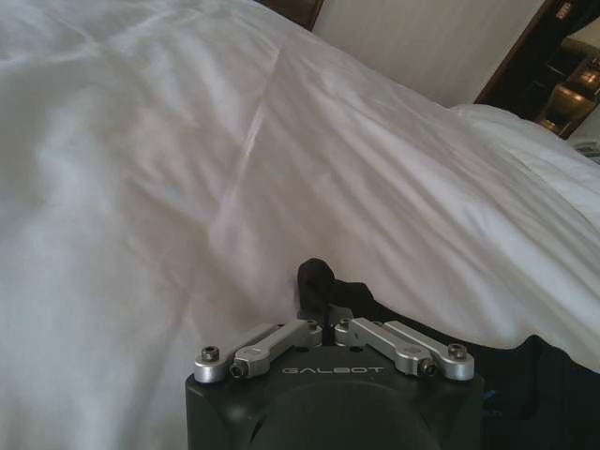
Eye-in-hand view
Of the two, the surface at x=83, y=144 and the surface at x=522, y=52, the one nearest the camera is the surface at x=83, y=144.
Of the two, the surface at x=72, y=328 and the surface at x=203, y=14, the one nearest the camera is the surface at x=72, y=328.
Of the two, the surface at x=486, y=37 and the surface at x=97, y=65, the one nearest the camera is the surface at x=97, y=65.
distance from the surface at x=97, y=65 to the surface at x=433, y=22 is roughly three hundred thirteen centimetres
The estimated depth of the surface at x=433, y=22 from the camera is two hundred eighty-six centimetres.
